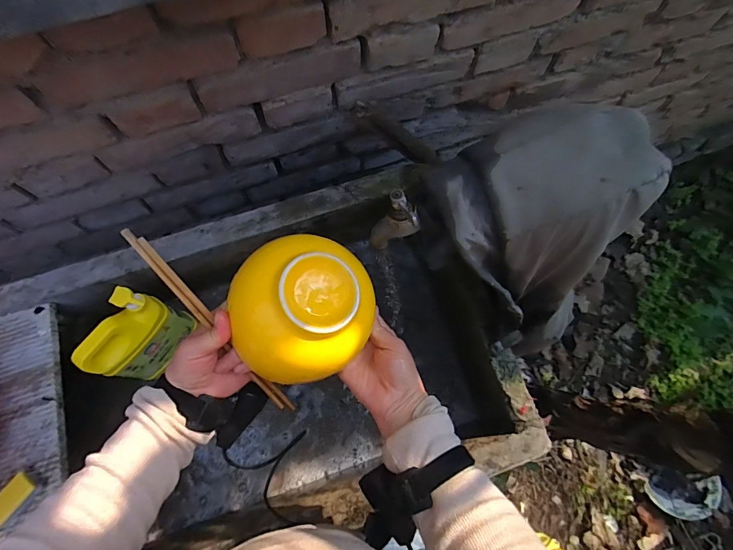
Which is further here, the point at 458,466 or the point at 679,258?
the point at 679,258

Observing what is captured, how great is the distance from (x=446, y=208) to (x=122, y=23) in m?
0.41

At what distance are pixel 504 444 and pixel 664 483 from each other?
1028 millimetres

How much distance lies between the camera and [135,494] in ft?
1.09

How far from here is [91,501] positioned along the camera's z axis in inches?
12.21

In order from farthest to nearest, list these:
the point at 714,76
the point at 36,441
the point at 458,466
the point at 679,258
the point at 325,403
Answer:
1. the point at 679,258
2. the point at 714,76
3. the point at 325,403
4. the point at 36,441
5. the point at 458,466

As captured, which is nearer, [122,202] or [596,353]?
[122,202]

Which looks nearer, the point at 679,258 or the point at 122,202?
the point at 122,202

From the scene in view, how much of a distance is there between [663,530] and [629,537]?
0.10m

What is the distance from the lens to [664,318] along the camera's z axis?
4.370 ft

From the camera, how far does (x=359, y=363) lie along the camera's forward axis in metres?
0.43

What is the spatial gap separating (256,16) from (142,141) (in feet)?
0.85

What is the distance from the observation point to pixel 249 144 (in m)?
0.66

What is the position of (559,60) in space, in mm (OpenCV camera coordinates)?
(365, -406, 733)

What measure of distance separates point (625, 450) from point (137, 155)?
1.02 meters

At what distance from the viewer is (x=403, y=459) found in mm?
366

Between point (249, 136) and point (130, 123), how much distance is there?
16.9 centimetres

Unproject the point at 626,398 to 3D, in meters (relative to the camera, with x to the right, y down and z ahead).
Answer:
(0.866, 0.410, 1.288)

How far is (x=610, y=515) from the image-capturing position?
116.4cm

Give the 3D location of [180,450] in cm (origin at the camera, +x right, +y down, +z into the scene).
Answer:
(-17.7, 16.7, 37.0)

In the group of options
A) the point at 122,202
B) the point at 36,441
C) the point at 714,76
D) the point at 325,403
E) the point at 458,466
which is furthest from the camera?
the point at 714,76

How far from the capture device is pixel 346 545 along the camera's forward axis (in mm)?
347

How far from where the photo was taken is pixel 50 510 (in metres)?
0.31
